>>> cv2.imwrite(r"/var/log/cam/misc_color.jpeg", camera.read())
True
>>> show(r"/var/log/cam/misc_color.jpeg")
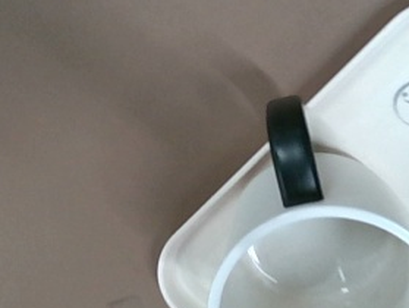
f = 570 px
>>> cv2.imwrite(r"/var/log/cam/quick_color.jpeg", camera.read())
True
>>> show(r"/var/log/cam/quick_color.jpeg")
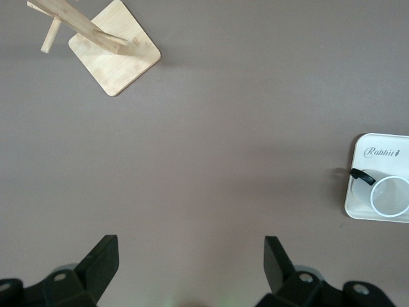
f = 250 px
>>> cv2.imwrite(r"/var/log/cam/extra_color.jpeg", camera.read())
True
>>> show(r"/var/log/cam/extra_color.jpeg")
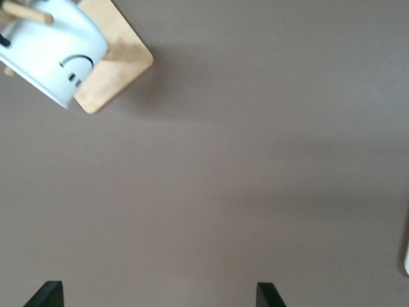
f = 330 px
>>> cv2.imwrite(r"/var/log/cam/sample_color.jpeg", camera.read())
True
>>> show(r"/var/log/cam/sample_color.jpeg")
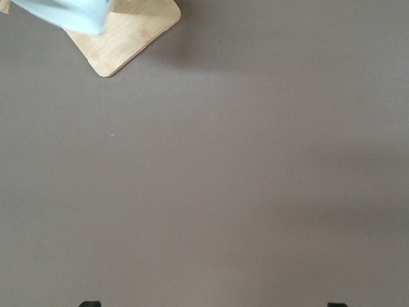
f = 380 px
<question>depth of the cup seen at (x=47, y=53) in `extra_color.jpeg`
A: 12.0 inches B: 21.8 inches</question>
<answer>A</answer>
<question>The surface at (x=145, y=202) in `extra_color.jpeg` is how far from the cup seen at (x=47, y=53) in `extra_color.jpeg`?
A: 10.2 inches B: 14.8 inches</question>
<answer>B</answer>
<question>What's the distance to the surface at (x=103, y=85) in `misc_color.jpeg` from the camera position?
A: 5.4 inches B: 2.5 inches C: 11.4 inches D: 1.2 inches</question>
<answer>C</answer>
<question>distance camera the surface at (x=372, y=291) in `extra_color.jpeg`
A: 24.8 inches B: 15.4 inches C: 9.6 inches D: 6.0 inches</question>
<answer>A</answer>
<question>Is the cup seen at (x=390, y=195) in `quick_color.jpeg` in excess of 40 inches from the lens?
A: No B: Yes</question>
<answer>A</answer>
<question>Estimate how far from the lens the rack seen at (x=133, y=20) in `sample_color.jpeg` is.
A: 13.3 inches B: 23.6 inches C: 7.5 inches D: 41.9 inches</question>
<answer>B</answer>
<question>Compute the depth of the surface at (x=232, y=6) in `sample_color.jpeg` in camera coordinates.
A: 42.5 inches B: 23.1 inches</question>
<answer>B</answer>
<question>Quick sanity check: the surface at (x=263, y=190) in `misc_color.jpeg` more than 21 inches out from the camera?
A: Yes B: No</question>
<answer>B</answer>
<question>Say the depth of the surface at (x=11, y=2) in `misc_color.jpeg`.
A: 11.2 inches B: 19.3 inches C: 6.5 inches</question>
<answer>A</answer>
